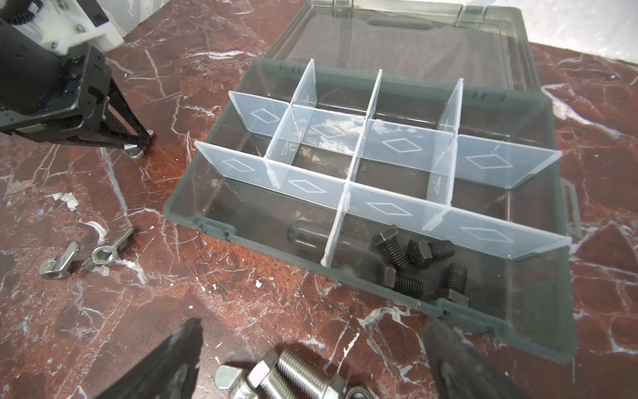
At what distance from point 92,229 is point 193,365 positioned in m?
0.265

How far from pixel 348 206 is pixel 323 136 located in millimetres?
79

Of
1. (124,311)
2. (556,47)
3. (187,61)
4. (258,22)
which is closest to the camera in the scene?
(124,311)

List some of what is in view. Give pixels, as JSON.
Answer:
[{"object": "organizer case", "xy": [263, 246]}]

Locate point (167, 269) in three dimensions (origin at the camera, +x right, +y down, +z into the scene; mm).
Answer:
(-142, 64, 225)

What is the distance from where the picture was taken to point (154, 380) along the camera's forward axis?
2.61 inches

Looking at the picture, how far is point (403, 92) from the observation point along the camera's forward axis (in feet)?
0.775

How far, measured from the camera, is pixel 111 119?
240 millimetres

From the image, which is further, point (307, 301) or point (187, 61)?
point (187, 61)

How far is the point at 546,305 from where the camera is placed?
148mm

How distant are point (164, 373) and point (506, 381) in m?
0.100

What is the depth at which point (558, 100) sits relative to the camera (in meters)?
0.252

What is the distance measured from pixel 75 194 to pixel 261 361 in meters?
0.306

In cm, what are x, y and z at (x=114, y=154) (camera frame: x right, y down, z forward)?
(-26.1, -5.7, 29.9)

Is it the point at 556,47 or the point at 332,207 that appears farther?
the point at 556,47

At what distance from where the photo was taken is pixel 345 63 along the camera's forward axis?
0.316 m

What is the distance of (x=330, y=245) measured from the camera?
0.156 meters

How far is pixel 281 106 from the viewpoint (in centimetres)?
22.2
